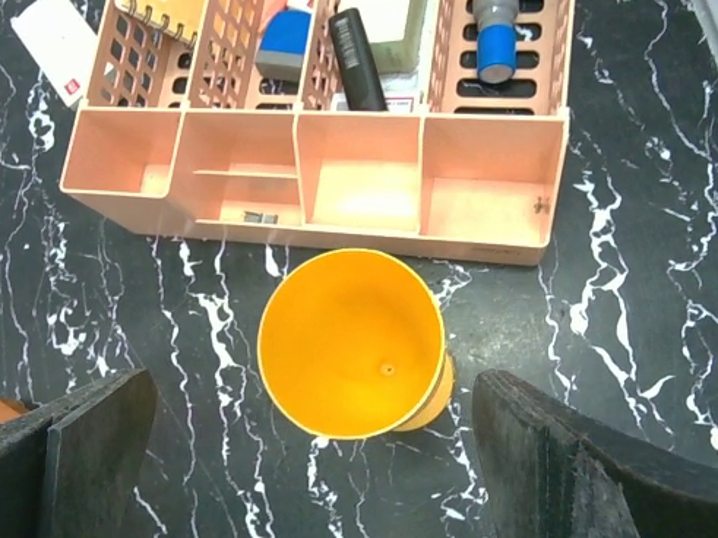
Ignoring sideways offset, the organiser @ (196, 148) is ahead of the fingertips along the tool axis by 25.7 cm.
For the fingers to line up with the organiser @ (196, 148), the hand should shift 8.5 cm to the left.
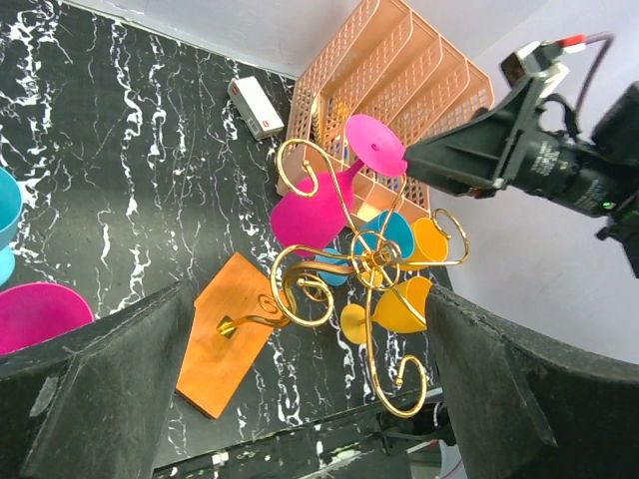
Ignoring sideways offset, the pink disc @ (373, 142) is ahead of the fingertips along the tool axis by 24.1 cm.
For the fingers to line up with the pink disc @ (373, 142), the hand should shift 6.0 cm to the right.
